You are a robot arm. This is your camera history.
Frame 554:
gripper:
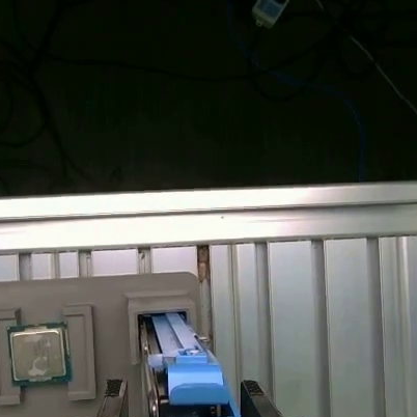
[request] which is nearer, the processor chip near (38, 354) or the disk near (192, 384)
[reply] disk
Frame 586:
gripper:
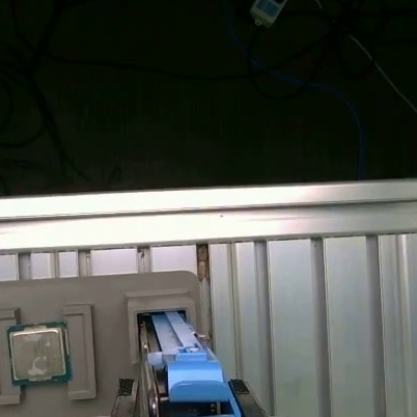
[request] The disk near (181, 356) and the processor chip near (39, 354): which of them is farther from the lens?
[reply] processor chip
